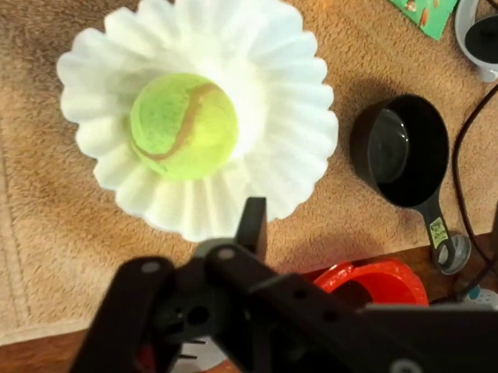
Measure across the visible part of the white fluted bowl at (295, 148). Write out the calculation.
Real size ≈ 14.9 cm
Edge pixels: (81, 151), (327, 70)
Size in pixels = √((327 - 81)² + (151 - 70)²) = 259 px
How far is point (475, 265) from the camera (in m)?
0.451
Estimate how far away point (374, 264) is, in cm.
33.0
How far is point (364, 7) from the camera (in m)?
0.337
